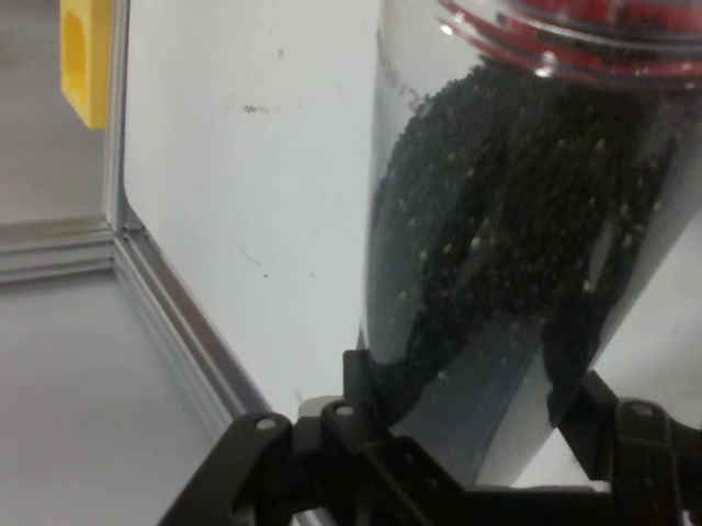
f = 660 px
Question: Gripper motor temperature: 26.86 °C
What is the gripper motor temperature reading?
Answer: The gripper motor temperature is 26.86 °C.

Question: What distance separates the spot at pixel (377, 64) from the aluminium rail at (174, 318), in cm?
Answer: 56.7 cm

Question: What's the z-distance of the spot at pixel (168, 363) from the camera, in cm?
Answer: 82.7 cm

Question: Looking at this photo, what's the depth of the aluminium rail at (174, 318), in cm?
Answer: 84.6 cm

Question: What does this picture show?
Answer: A black gripper is at a clear container with a red top, partly filled with dark granules, above a white surface with metal rails along its edge.

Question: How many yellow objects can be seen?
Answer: There is one yellow object.

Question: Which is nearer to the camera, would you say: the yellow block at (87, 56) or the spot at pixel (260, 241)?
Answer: the spot at pixel (260, 241)

